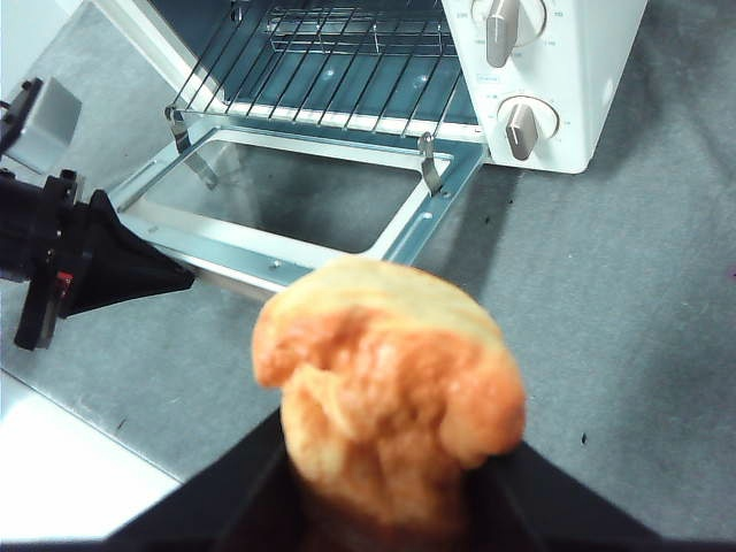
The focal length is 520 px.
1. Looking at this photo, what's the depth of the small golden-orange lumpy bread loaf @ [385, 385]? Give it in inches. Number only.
3.0
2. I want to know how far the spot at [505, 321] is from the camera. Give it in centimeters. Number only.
34.3
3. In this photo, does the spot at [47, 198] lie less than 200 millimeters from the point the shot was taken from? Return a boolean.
false
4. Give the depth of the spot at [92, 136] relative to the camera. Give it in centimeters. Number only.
62.7
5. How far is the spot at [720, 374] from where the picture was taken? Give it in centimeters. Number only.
28.6
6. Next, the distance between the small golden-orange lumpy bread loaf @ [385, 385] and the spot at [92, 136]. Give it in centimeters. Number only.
67.5
